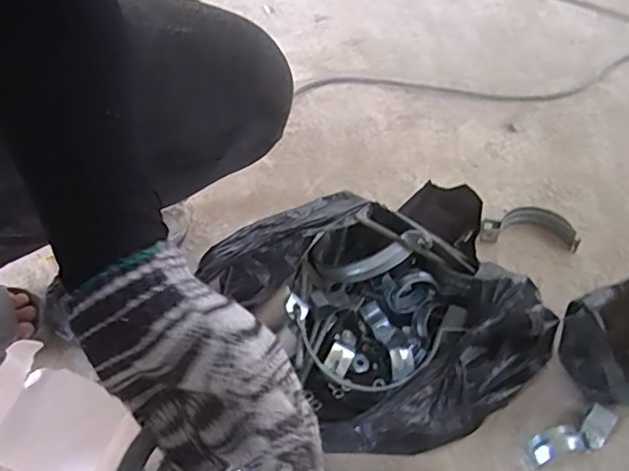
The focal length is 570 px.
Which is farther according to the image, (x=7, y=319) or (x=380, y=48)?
(x=380, y=48)

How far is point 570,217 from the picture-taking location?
81.4 cm

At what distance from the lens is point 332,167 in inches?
35.69

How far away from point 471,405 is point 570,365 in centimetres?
13.6

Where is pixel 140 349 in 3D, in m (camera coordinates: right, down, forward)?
(-0.085, 0.056, 0.273)

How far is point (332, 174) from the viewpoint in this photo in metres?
0.89

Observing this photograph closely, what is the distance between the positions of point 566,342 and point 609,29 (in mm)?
822

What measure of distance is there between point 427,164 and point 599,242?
0.880ft

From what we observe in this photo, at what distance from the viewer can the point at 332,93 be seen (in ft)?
3.45

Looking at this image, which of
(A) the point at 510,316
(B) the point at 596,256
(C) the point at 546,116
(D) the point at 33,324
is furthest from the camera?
(C) the point at 546,116

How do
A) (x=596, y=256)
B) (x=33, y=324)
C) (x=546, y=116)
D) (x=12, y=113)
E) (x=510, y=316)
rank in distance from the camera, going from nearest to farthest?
(x=12, y=113), (x=510, y=316), (x=33, y=324), (x=596, y=256), (x=546, y=116)

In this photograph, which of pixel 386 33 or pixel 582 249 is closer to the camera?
pixel 582 249

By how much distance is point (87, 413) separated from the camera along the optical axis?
56.1 centimetres

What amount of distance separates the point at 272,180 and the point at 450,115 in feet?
1.13

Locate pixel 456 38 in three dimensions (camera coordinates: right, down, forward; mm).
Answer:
(297, -414, 1208)

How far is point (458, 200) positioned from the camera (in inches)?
26.91

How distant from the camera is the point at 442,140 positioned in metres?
0.95

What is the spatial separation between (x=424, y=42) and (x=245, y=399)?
1.10 metres

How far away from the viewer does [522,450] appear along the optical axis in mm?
581

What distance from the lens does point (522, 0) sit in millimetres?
1327

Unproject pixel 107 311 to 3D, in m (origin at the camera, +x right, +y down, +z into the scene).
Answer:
(-0.106, 0.039, 0.282)

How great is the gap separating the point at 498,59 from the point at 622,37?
0.759ft

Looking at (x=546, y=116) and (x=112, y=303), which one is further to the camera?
(x=546, y=116)
